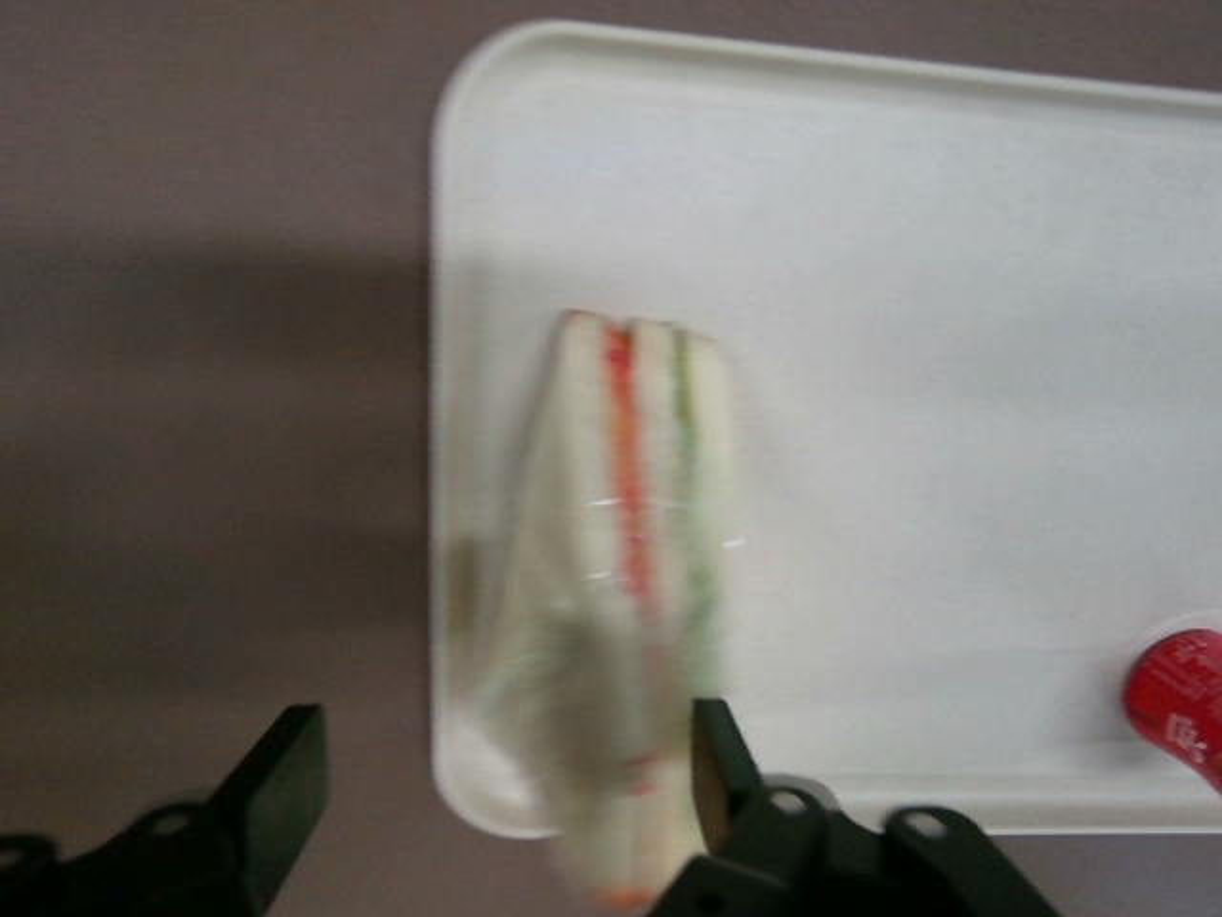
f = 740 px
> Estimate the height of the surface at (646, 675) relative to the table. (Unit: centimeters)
about 8.4 centimeters
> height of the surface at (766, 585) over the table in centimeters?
about 0.0 centimeters
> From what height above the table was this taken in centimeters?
about 23.3 centimeters
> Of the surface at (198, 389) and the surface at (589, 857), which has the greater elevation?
the surface at (589, 857)
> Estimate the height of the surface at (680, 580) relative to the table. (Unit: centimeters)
about 6.4 centimeters
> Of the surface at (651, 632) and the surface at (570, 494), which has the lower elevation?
the surface at (570, 494)
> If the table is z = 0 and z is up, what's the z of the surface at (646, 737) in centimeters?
about 9.3 centimeters
